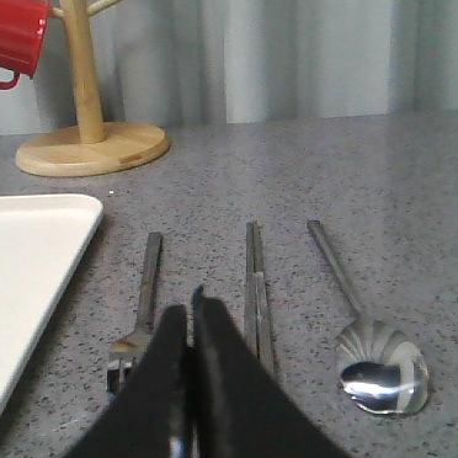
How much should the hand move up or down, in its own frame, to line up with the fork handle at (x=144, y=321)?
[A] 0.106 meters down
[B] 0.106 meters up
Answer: A
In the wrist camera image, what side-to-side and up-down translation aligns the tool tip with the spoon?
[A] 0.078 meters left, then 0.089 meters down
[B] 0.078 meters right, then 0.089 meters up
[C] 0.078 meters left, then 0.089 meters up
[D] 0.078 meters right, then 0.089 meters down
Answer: D
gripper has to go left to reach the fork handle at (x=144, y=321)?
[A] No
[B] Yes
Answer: B
